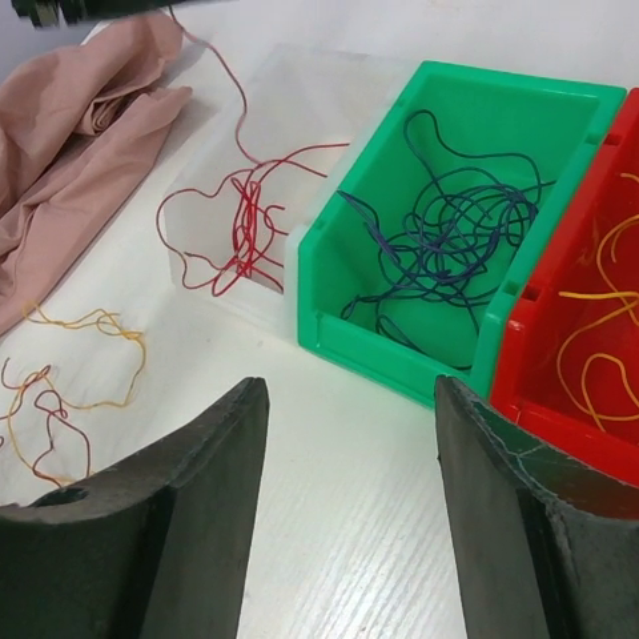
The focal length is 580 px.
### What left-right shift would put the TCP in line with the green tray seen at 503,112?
Should be 3.5 in right.

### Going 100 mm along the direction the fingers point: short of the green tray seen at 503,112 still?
Yep

